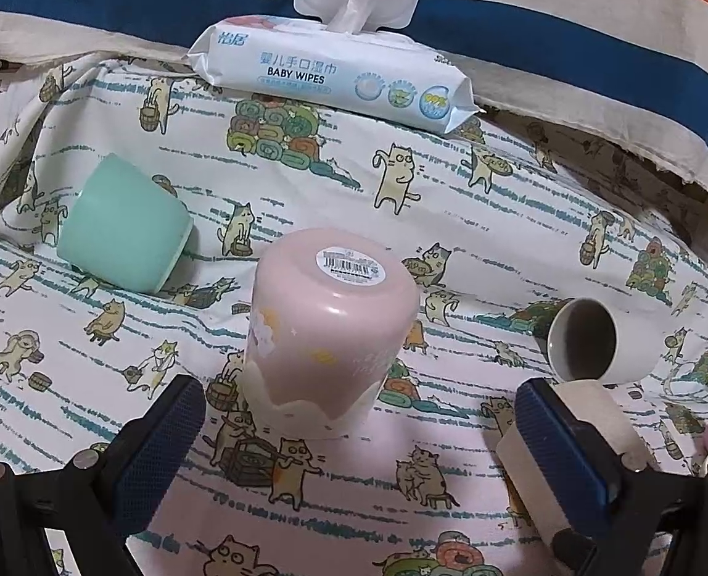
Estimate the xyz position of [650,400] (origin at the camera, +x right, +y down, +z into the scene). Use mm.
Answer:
(342, 135, 326)

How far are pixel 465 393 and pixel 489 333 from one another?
0.327 ft

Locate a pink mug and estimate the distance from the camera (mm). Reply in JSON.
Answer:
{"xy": [329, 328], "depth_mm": 159}

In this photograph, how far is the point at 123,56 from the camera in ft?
0.778

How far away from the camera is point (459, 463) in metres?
0.207

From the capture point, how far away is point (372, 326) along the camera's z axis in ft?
0.537

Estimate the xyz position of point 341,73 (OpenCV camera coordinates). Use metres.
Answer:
(-0.009, -0.146, 0.230)

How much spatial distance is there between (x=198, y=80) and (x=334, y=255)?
0.188 meters

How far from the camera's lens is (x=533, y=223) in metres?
0.290

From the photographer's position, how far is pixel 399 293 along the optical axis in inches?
7.06

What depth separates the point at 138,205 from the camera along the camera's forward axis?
0.234m

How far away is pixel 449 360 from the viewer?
28.9cm

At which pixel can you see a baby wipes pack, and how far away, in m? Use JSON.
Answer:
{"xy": [335, 75], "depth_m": 0.230}

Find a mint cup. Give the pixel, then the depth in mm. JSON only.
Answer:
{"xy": [125, 229], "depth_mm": 228}

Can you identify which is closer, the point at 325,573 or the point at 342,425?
the point at 325,573

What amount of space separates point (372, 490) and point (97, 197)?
251 mm

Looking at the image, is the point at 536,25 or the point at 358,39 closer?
the point at 358,39

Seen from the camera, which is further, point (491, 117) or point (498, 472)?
point (491, 117)

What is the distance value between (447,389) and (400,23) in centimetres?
30.8

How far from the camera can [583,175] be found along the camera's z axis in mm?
369
